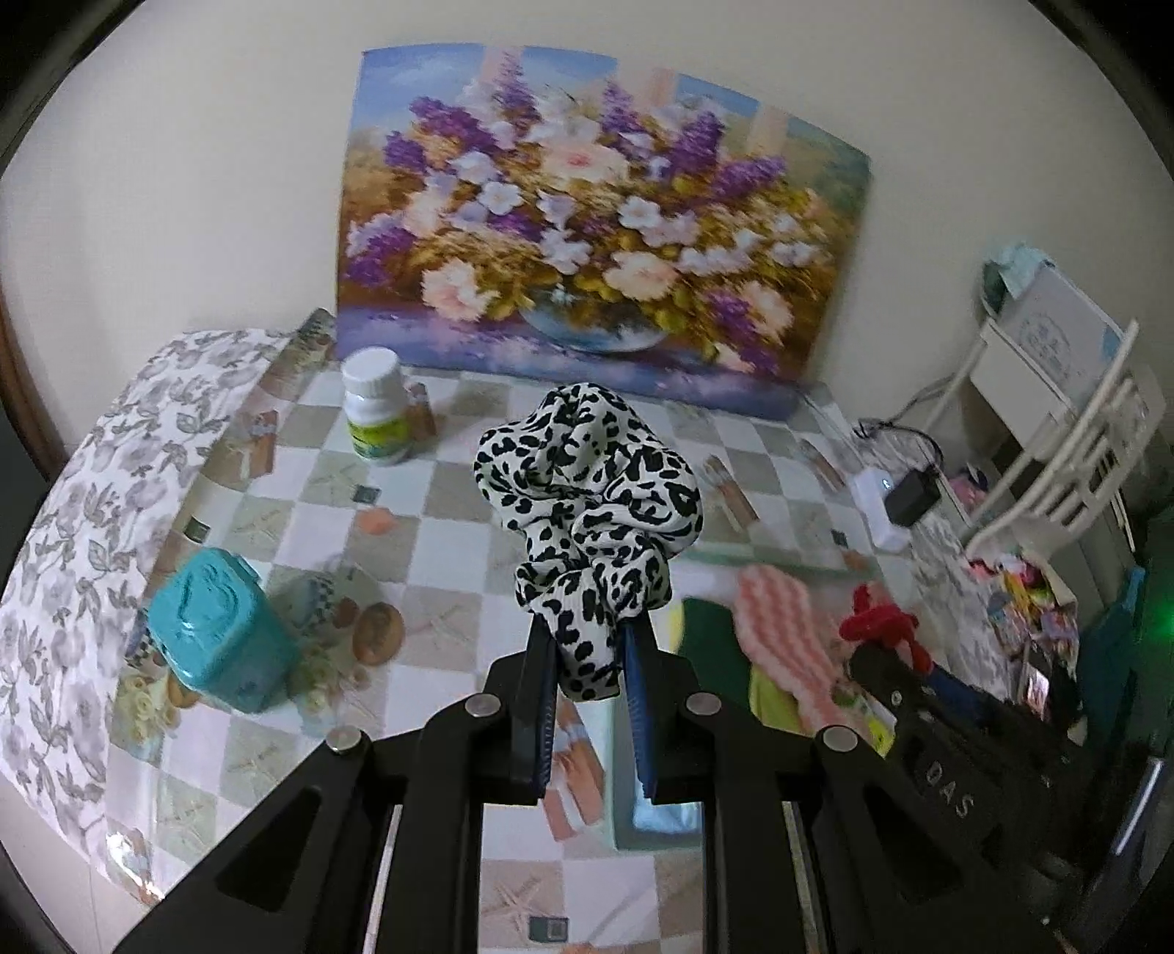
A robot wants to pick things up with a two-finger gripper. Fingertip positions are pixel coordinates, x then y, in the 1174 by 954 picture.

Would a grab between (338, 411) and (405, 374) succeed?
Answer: Yes

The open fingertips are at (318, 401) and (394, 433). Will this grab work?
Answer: No

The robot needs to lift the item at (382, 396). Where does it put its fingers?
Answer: [[334, 403], [415, 386]]

